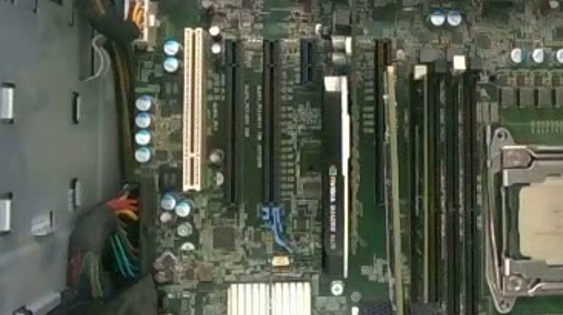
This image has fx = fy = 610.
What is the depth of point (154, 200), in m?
0.319
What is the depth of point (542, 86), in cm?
34.6
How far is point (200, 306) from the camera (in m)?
0.327
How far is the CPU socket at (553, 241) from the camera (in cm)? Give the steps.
Physical size ≈ 8.2 cm
Endpoints: (553, 146), (553, 294)
Size in pixels = 294 - 146 = 148 px
Distance from the camera = focal length · physical size / size in pixels = 610 · 8.2 / 148 = 33.8 cm
